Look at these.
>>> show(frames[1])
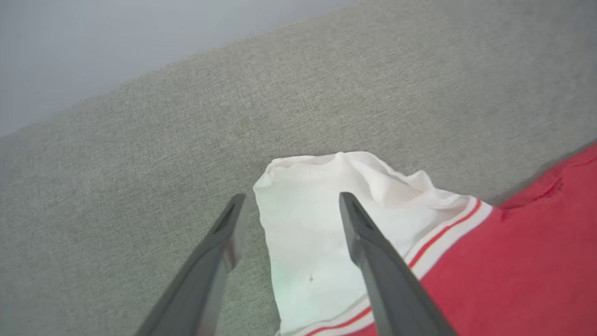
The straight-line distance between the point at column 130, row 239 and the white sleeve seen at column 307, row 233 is 133 millimeters.
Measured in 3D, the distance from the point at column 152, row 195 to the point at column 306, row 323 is 148 millimeters.
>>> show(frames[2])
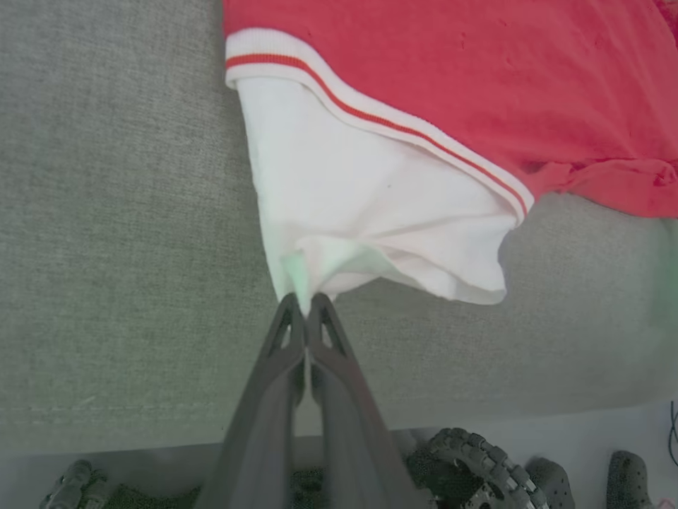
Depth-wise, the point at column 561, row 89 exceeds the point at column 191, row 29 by 83 millimeters.
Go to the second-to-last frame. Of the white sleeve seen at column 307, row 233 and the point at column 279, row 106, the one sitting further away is the point at column 279, row 106.
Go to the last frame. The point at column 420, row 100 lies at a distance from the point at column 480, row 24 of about 64 millimeters.
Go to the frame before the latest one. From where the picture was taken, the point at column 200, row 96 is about 205 millimeters away.
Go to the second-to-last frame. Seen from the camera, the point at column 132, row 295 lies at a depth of 158 millimeters.
